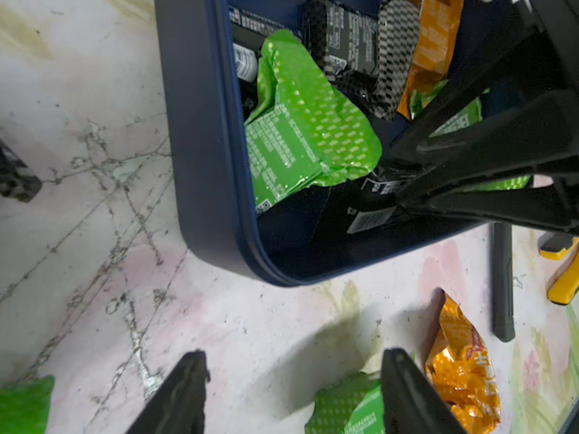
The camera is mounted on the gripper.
Prompt: To make the green packet at x=314, y=143 as far from the camera as the orange wrapper at x=459, y=368, which way would the green packet at x=314, y=143 need to move, toward the camera or away from the camera?
Response: away from the camera

Prompt: From the camera's view, would pushing the green packet at x=314, y=143 on its right side make it slide toward the orange packet at x=440, y=6?
Response: no

Prompt: Always grabbing the leftmost remaining item in view, which of the orange wrapper at x=459, y=368 or the green packet at x=314, y=143 gets picked second?
Response: the orange wrapper

Prompt: If this image were a map with north pointing down, which of the orange packet at x=440, y=6 or the green packet at x=314, y=143 would lie further north?
Response: the green packet

Prompt: If this picture were rotated 90 degrees clockwise, which of the green packet at x=314, y=143 or the orange wrapper at x=459, y=368 would be further left?
Response: the orange wrapper

Prompt: In a nearest-first ordering of the green packet at x=314, y=143 and the orange wrapper at x=459, y=368 by distance from the camera, would placing the orange wrapper at x=459, y=368 first be correct or wrong?
Response: wrong

